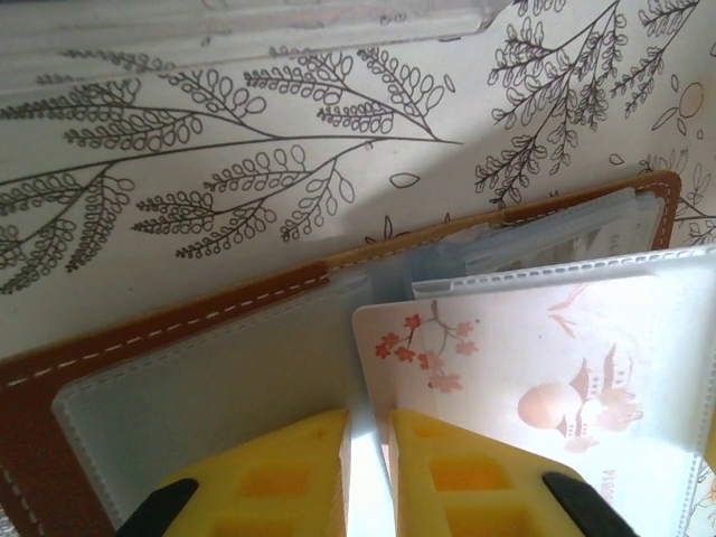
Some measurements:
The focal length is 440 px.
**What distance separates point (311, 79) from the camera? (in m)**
Depth: 0.074 meters.

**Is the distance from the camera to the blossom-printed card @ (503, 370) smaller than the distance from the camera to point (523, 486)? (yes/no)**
No.

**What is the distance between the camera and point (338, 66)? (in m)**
Estimated at 0.075 meters.

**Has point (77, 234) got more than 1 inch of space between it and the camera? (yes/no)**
Yes.

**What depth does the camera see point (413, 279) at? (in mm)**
The camera is 87 millimeters from point (413, 279).

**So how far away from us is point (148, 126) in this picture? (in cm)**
It's roughly 6.7 centimeters from the lens.

